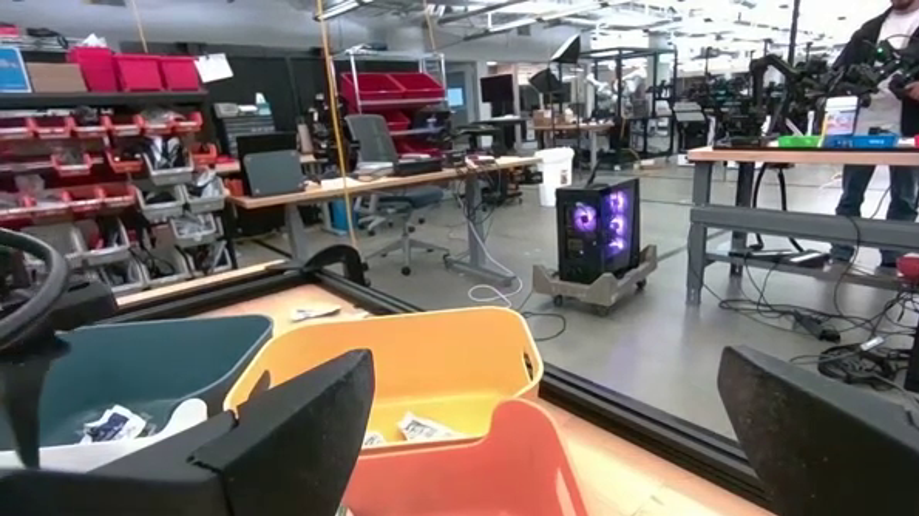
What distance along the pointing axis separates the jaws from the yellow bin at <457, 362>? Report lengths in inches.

11.6

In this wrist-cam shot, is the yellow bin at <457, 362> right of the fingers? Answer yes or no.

no

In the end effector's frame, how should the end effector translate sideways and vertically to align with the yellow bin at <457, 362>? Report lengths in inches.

1.8 left and 6.7 down

